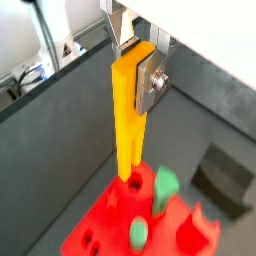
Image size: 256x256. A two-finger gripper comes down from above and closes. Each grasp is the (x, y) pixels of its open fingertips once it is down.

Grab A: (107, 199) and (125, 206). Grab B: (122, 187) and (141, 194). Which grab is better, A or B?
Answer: A

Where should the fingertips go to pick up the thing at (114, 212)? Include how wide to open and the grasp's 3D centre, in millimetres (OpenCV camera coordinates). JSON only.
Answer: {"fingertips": [[106, 201], [125, 209]], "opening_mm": 44, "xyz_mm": [-20, 122, 333]}

